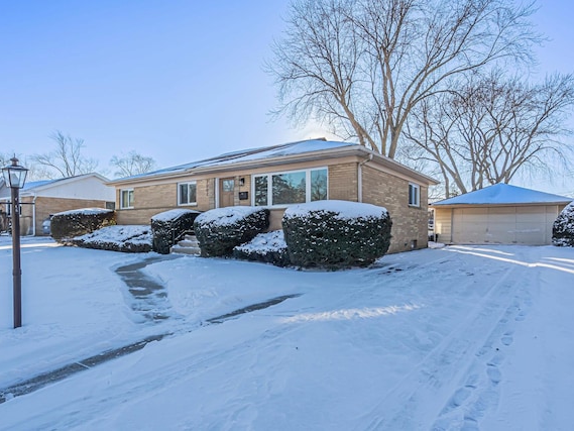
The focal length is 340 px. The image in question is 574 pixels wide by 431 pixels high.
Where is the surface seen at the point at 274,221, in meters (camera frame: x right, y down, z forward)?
(-0.41, 0.20, 11.16)

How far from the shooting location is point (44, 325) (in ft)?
13.7

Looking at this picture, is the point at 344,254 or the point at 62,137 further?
the point at 62,137

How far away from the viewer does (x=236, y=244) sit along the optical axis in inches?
396

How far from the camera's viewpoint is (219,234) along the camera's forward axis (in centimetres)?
991

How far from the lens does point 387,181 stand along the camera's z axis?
38.0 feet

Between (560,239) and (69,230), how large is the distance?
825 inches

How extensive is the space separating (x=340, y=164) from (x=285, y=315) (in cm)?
627

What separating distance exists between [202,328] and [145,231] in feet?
34.4

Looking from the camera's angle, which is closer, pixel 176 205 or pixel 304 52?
pixel 176 205

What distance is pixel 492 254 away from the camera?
1198 centimetres

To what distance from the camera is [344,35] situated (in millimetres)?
18401

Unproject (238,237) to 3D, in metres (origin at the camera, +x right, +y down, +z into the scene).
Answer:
(-1.44, 0.66, 9.99)

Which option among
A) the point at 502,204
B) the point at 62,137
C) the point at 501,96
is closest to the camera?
the point at 502,204

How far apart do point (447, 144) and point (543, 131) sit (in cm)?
636

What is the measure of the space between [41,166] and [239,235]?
1810 inches

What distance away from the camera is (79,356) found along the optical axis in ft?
11.2

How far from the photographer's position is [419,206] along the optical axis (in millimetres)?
14561

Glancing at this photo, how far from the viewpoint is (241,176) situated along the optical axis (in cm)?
1224

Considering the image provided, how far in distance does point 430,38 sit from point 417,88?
8.24ft

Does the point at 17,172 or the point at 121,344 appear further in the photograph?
the point at 17,172

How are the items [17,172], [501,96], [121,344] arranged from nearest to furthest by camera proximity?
[121,344] < [17,172] < [501,96]

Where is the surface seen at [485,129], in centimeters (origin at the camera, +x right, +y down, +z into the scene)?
(1544, -666, 2597)
